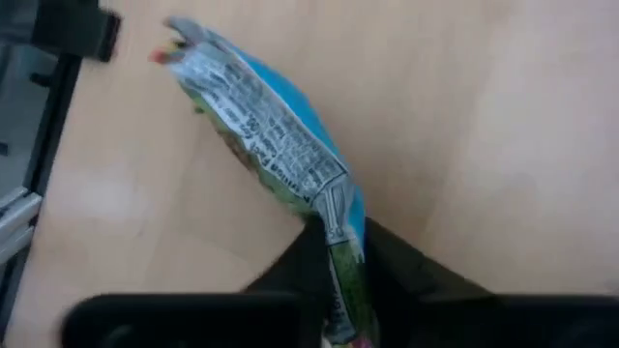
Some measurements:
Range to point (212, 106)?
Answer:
101 millimetres
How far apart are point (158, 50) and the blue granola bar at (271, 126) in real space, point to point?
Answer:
96 millimetres
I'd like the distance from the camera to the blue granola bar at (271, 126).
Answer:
97 millimetres
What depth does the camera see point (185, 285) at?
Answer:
147 millimetres
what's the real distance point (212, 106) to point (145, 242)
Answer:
93 millimetres
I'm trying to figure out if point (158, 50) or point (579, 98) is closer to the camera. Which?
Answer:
Point (579, 98)
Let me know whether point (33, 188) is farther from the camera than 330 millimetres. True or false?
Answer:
False
